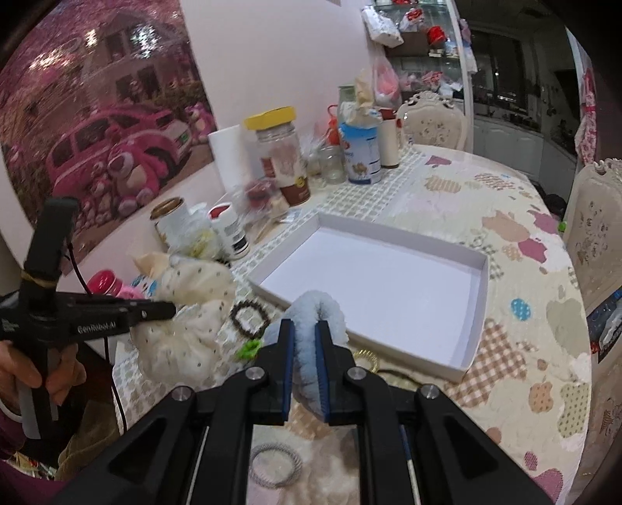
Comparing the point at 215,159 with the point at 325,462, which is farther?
the point at 215,159

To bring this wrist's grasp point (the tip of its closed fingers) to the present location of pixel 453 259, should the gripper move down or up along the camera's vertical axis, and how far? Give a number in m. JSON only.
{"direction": "up", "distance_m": 0.046}

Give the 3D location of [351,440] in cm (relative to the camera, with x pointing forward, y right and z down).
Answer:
(19.0, 5.2, 17.8)

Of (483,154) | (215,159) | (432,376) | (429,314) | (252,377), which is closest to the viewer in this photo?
(252,377)

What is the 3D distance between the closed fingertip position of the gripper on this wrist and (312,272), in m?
0.265

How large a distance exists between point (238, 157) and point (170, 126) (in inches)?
7.25

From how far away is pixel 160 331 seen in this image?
174mm

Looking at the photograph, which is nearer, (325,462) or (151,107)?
(325,462)

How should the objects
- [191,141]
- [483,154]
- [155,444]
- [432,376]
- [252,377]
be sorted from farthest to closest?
1. [483,154]
2. [191,141]
3. [432,376]
4. [252,377]
5. [155,444]

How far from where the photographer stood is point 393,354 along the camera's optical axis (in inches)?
9.41

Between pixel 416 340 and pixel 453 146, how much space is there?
146.7 centimetres

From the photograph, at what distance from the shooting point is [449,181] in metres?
0.549

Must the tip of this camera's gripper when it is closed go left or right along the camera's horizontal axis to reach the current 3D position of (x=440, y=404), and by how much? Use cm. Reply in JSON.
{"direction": "right", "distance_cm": 4.0}

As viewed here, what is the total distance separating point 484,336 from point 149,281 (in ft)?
1.840

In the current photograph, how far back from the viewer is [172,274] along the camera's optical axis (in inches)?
8.18

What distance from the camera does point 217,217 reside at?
416mm

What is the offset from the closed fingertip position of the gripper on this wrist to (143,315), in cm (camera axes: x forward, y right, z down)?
(3.6, -13.3, 0.5)

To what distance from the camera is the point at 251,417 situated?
0.060 m

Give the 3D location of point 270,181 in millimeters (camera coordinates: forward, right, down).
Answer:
(544, -70, -202)

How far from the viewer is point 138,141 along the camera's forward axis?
14.13 inches

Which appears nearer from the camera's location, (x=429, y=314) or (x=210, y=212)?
(x=429, y=314)

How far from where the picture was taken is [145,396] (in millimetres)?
258

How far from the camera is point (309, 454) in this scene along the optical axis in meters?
0.187

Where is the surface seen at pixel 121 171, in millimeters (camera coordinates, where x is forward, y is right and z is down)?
(353, -360, -189)

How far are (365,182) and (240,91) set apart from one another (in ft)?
1.431

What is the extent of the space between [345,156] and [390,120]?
0.621 ft

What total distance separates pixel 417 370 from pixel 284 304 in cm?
19.7
